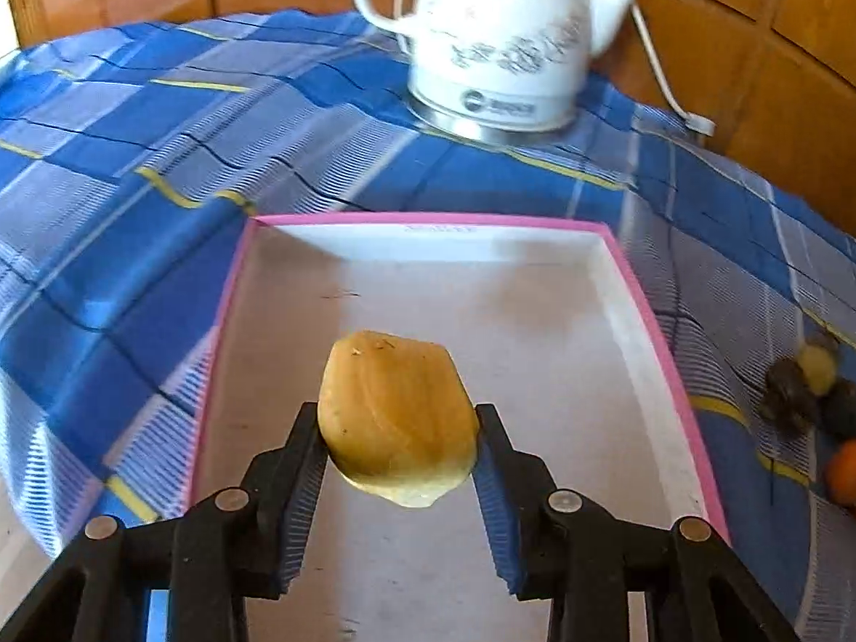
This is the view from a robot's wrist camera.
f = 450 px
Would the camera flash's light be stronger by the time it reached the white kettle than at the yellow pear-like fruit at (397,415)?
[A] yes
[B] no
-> [B]
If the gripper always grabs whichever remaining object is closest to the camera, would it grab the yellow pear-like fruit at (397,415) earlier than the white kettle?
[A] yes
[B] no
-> [A]
